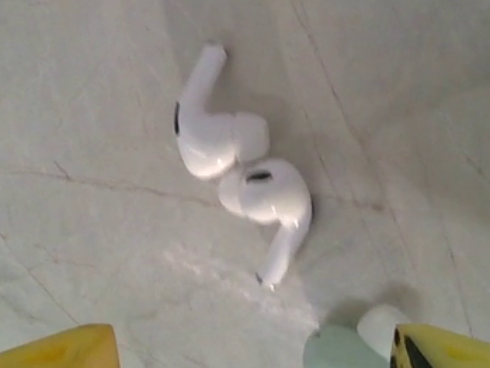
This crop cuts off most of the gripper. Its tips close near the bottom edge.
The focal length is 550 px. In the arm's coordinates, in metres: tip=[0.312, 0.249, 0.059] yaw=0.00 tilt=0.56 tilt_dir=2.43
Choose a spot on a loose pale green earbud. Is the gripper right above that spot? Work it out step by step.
Loose pale green earbud: at (343, 363)
Going straight down, the gripper lands at: (335, 268)
Error right in the image ≈ 0.003 m
Error up in the image ≈ -0.021 m
Image right, in the arm's axes = (cos(yaw), sin(yaw)) = (cos(0.00), sin(0.00)) = (1.000, 0.000)
Image up, in the arm's axes = (-sin(yaw), cos(yaw)) = (0.000, 1.000)
Move = error right * image right + error up * image up = 0.003 * (1.000, 0.000) + (-0.021) * (0.000, 1.000) = (0.003, -0.021) m
Goal = tip + move = (0.312, 0.249) + (0.003, -0.021) = (0.315, 0.228) m
Distance to move = sqrt(0.003^2 + (-0.021)^2) = 0.021 m
Lined up (within 0.02 m)? 0.021 >= 0.02, so no
